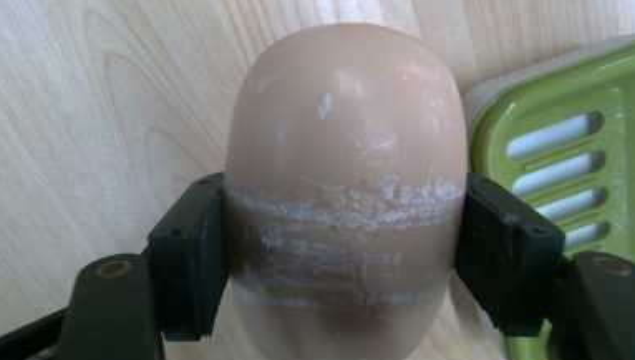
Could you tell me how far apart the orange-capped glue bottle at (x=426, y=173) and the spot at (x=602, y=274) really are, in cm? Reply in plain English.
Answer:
This image doesn't seem to have an orange-capped glue bottle in it.
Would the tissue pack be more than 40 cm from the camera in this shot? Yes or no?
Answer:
The camera can't see the tissue pack from here.
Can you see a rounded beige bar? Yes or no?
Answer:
Yes.
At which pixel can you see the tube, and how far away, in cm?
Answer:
I'd need a view that shows the tube, and this one doesn't.
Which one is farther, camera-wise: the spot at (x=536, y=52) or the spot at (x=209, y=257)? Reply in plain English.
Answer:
Comparing how far the spot at (x=536, y=52) and the spot at (x=209, y=257) are from the camera, the farther is the spot at (x=536, y=52).
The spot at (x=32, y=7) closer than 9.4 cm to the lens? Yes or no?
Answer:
No.
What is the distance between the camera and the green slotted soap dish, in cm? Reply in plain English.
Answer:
Measured from the camera, the green slotted soap dish is 15.5 cm away.
